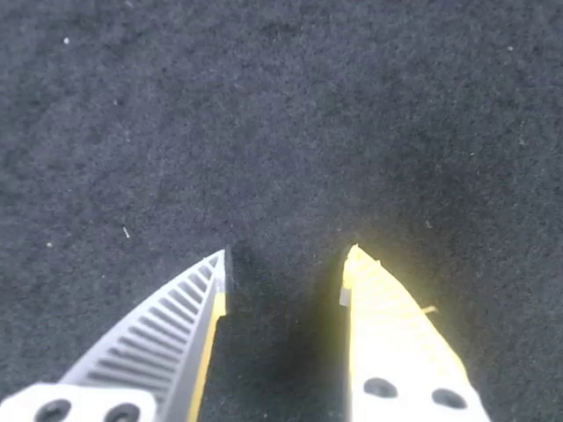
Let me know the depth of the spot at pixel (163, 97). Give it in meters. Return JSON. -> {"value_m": 0.109}
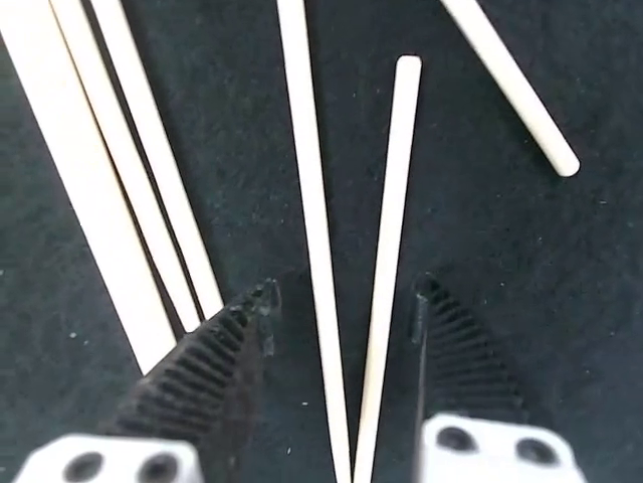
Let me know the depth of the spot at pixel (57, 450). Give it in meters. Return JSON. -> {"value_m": 0.073}
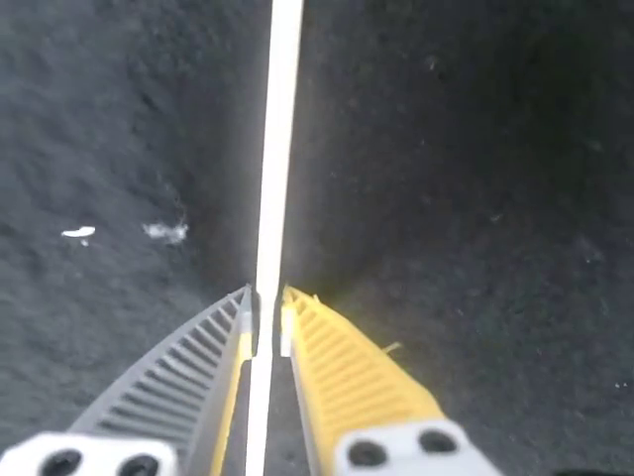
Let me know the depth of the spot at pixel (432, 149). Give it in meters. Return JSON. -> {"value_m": 0.100}
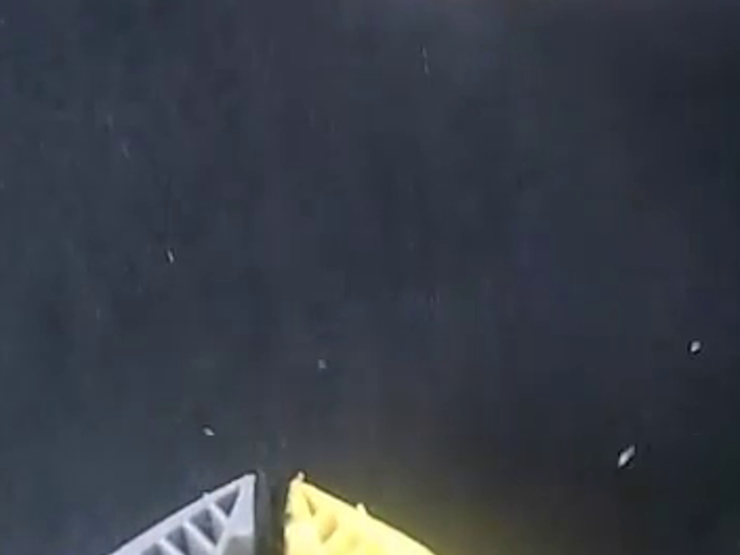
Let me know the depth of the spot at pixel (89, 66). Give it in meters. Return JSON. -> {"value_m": 0.207}
